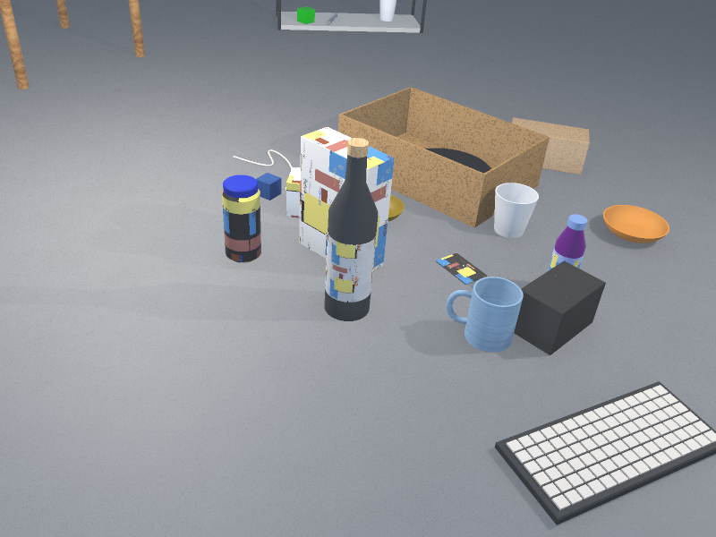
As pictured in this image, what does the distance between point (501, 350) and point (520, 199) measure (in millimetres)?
411

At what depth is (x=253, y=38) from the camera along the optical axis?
229.7cm

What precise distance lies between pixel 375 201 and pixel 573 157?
0.664 m

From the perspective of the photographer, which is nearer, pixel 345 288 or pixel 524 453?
pixel 524 453

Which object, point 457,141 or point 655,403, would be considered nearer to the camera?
point 655,403

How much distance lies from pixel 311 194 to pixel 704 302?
0.728 meters

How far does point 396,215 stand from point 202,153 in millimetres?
512

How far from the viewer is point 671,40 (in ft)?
8.468

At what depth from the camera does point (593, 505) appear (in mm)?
855

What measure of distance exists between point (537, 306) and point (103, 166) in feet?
3.228

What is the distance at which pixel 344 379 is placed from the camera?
1.022 meters

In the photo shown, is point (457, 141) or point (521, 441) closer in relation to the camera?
point (521, 441)

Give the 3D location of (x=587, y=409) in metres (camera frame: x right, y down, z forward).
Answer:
(0.327, 0.201, 0.983)

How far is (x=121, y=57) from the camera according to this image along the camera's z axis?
2.066 metres

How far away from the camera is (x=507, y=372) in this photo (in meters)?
1.055

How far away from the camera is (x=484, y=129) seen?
5.214 ft

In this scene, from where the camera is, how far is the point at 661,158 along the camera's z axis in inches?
67.80

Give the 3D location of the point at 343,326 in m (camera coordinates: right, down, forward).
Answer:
(-0.024, 0.094, 1.120)

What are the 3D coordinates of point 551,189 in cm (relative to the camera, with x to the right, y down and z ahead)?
(43.6, -17.8, 155.3)

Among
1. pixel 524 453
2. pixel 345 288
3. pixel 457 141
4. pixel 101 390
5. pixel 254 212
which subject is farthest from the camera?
pixel 457 141

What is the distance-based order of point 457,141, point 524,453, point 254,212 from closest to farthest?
point 524,453 → point 254,212 → point 457,141

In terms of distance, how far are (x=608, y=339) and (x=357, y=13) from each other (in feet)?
5.965

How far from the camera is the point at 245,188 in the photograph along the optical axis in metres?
1.166
